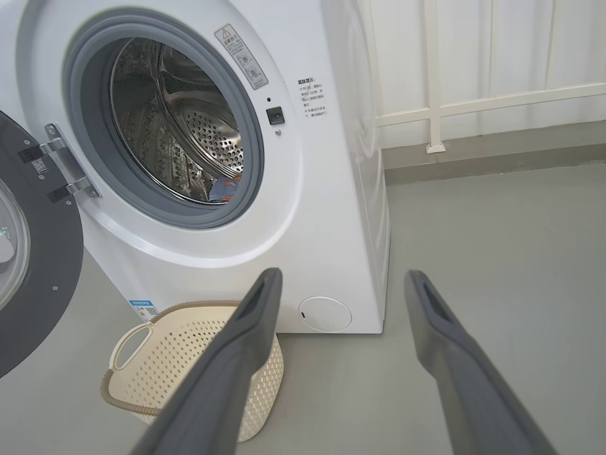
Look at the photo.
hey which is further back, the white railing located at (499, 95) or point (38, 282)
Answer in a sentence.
Between the white railing located at (499, 95) and point (38, 282), the object deeper in the scene is the white railing located at (499, 95).
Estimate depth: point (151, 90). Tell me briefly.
The range from the camera to point (151, 90) is 72.5 centimetres.
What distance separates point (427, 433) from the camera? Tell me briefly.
Measured from the camera, point (427, 433) is 43.6 centimetres away.
